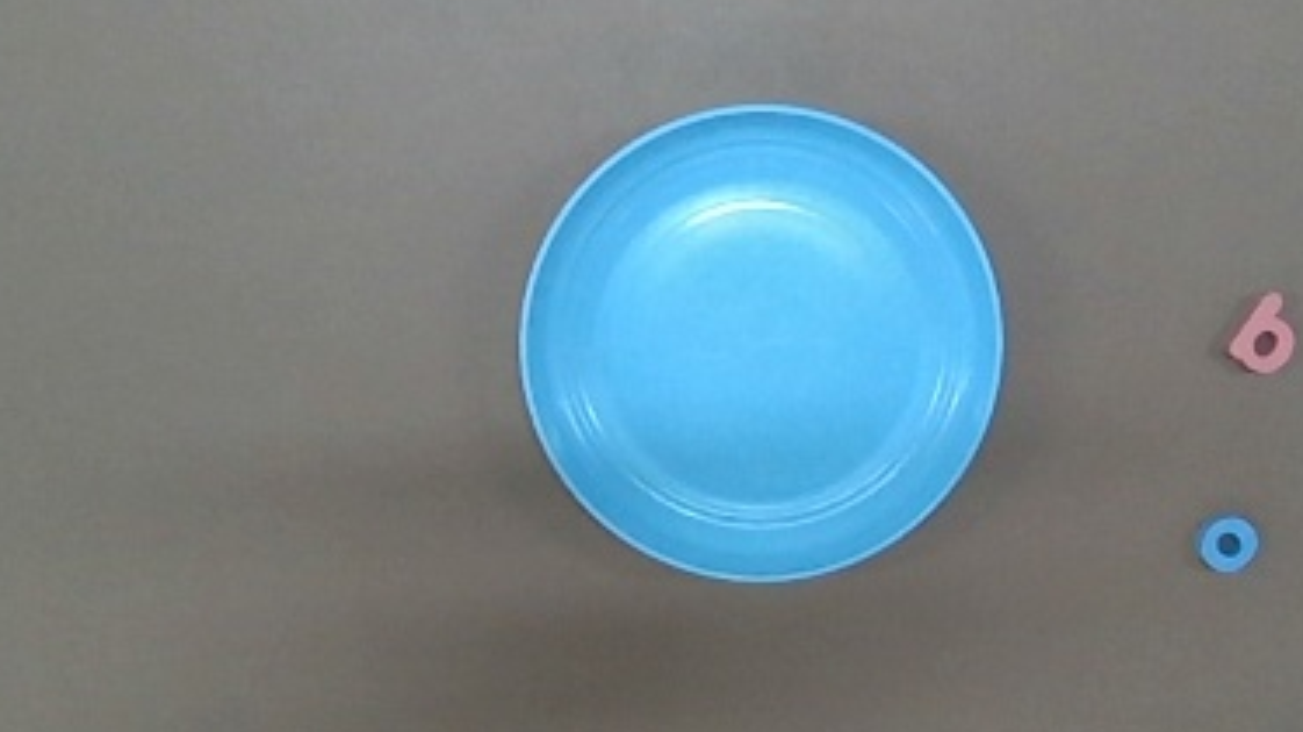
what is distance of the blue plate to the camera
A) 0.838 m B) 0.569 m C) 0.262 m D) 0.386 m
B) 0.569 m
Measure the width of the blue plate from the image.
A) 0.374 m B) 0.197 m C) 0.712 m
B) 0.197 m
